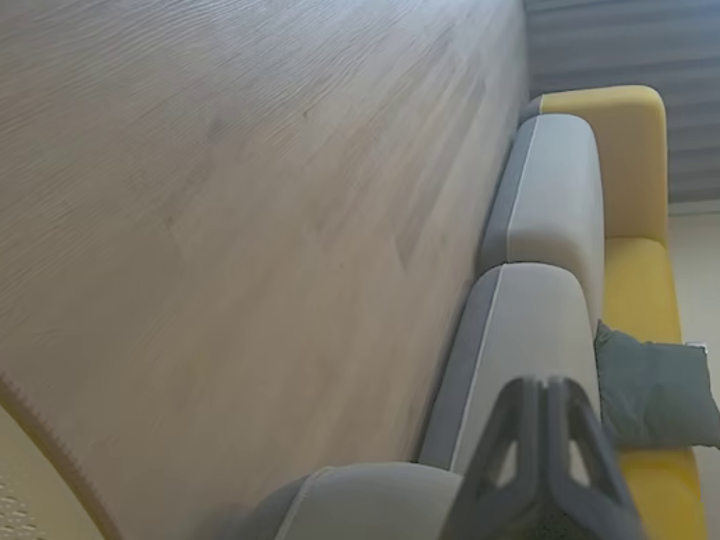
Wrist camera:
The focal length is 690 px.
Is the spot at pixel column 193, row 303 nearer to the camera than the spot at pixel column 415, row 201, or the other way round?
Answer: spot at pixel column 193, row 303
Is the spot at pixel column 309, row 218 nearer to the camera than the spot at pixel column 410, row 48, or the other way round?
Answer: spot at pixel column 309, row 218
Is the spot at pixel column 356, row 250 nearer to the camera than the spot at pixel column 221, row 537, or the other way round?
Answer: spot at pixel column 221, row 537
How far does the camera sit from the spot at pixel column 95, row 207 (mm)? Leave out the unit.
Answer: 734
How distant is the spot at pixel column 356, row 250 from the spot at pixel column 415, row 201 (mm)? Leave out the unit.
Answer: 354
